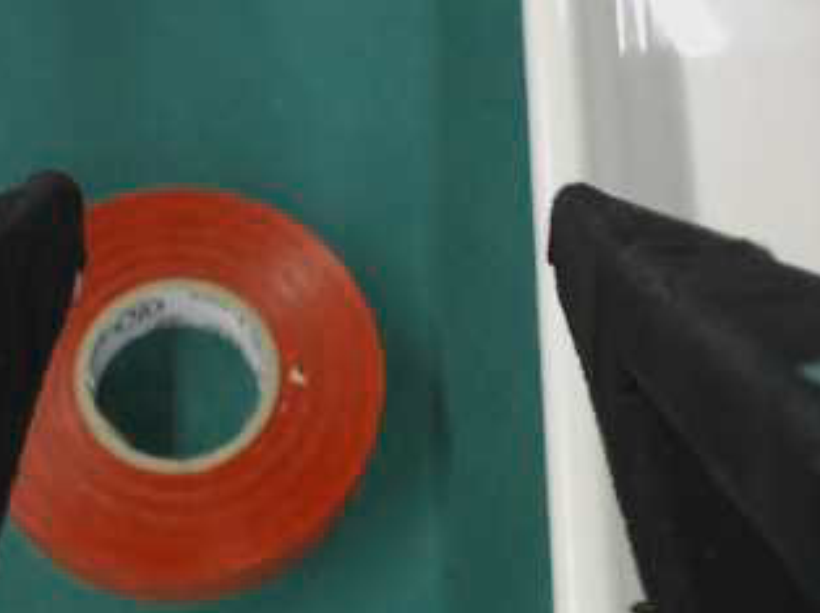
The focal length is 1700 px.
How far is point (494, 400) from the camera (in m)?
0.327
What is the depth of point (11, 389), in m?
0.137
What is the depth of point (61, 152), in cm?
34.2
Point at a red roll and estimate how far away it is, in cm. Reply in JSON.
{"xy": [144, 525], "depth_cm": 29.1}
